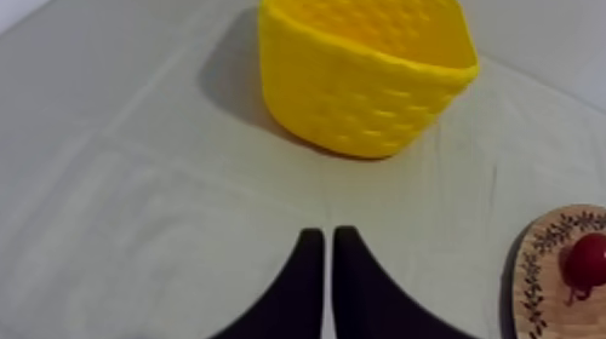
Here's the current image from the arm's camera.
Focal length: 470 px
**Question:** farther from camera: the spot at pixel 86,195 or the spot at pixel 286,116?
**Answer:** the spot at pixel 286,116

**Question:** farther from camera: the spot at pixel 373,108 or the spot at pixel 102,316?
**Answer:** the spot at pixel 373,108

**Question:** farther from camera: the spot at pixel 164,116 or the spot at pixel 142,217?
**Answer:** the spot at pixel 164,116

**Question:** Range to the spot at pixel 312,208?
**Answer:** about 39.0 cm

**Question:** Say how far the spot at pixel 86,195 is from the spot at pixel 312,208.
**Answer:** about 18.6 cm

**Question:** Find the distance between the spot at pixel 102,316 and the spot at pixel 142,217.
**Answer:** about 9.1 cm

